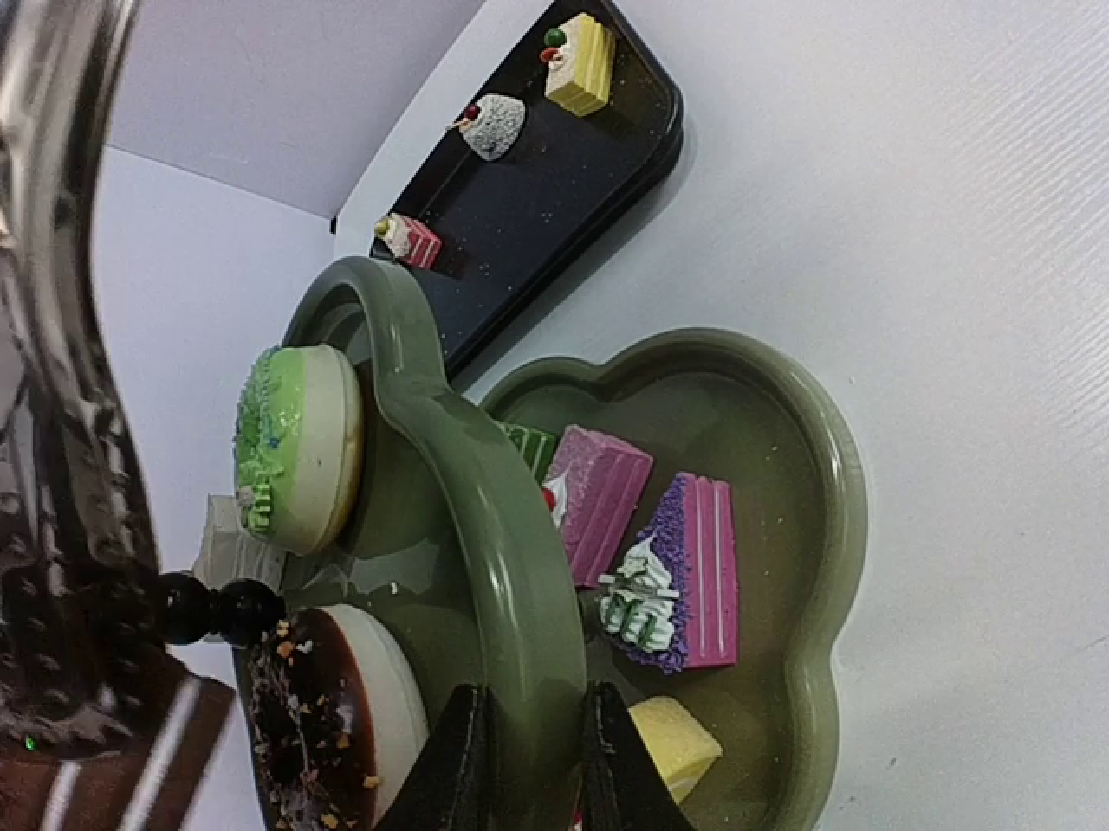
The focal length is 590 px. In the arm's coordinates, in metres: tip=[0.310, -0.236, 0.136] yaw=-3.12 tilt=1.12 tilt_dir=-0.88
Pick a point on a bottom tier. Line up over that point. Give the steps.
Bottom tier: at (813, 520)
Where the gripper would land: (847, 643)
Gap right in the picture ≈ -0.009 m
Gap up in the picture ≈ 0.044 m
Picture right, in the arm's axes = (cos(yaw), sin(yaw)) = (cos(-3.12), sin(-3.12)) = (-1.000, -0.022)
Picture up, in the arm's axes = (-sin(yaw), cos(yaw)) = (0.022, -1.000)
Move = gap right * picture right + gap up * picture up = -0.009 * (-1.000, -0.022) + 0.044 * (0.022, -1.000) = (0.010, -0.044) m
Target = tip + move = (0.310, -0.236) + (0.010, -0.044) = (0.320, -0.280) m
Length of the move = sqrt(0.010^2 + (-0.044)^2) = 0.045 m
Already lined up (within 0.02 m)? 0.045 >= 0.02, so no
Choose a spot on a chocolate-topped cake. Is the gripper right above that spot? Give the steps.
Chocolate-topped cake: at (330, 719)
Where the gripper would land: (847, 643)
Gap right in the picture ≈ -0.052 m
Gap up in the picture ≈ -0.010 m
Picture right, in the arm's axes = (cos(yaw), sin(yaw)) = (cos(-3.12), sin(-3.12)) = (-1.000, -0.022)
Picture up, in the arm's axes = (-sin(yaw), cos(yaw)) = (0.022, -1.000)
Move = gap right * picture right + gap up * picture up = -0.052 * (-1.000, -0.022) + (-0.010) * (0.022, -1.000) = (0.052, 0.011) m
Target = tip + move = (0.310, -0.236) + (0.052, 0.011) = (0.362, -0.225) m
Length of the move = sqrt(0.052^2 + 0.011^2) = 0.053 m
Lined up (within 0.02 m)? 0.053 >= 0.02, so no
